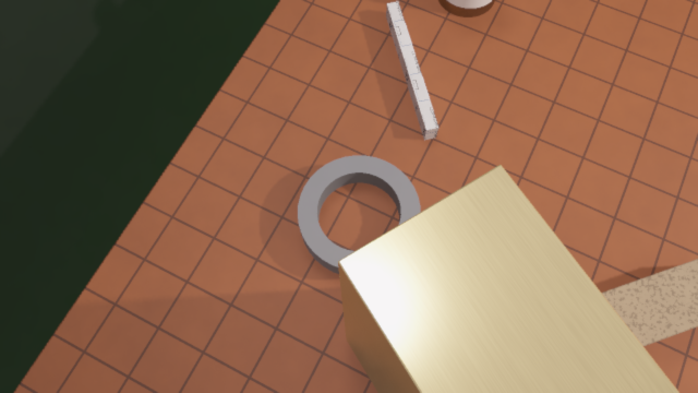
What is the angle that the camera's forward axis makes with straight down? 22°
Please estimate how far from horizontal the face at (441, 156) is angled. 0°
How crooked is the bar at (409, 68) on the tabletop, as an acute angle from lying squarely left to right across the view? 77°
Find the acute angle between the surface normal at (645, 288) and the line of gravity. 0°
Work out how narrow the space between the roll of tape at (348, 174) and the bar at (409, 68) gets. 5 cm
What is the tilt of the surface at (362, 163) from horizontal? 0°
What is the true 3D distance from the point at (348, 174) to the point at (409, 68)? 13 cm
